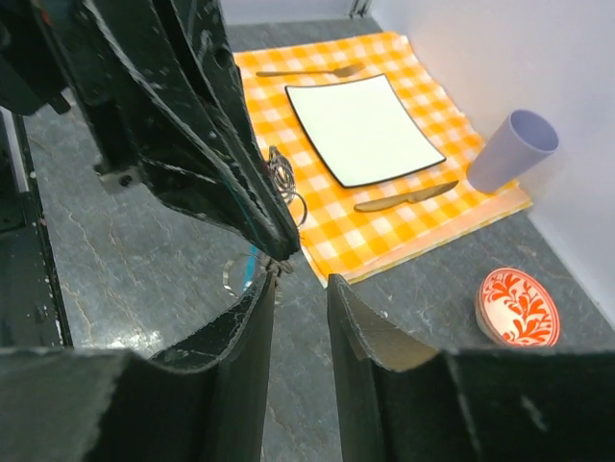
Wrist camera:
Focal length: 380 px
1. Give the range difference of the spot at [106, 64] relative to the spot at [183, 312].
approximately -11.5 inches
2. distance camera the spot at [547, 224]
approximately 25.8 inches
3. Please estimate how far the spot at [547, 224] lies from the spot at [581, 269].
approximately 3.5 inches
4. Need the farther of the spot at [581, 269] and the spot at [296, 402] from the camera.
the spot at [581, 269]
